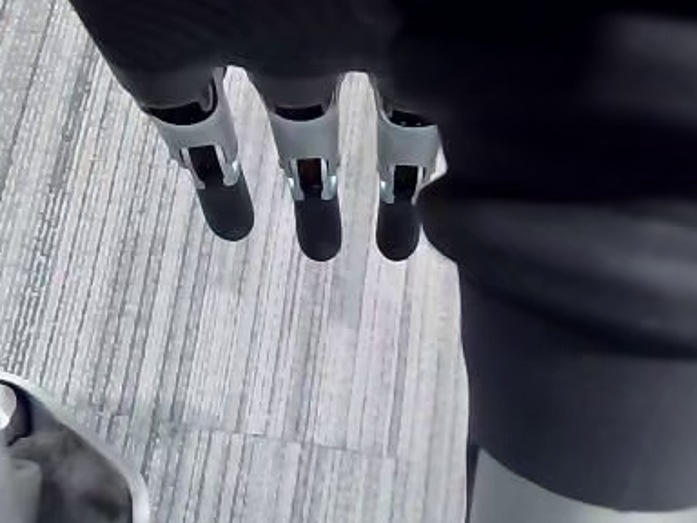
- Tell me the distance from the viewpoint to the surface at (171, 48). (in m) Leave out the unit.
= 0.09
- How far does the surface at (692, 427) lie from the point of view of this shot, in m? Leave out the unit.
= 0.06
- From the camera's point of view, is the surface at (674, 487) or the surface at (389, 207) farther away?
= surface at (389, 207)
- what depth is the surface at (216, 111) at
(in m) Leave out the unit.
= 0.13
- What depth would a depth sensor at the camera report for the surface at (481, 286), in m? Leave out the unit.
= 0.07
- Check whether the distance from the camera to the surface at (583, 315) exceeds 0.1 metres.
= nope
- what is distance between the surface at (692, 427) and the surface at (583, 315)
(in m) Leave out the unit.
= 0.02
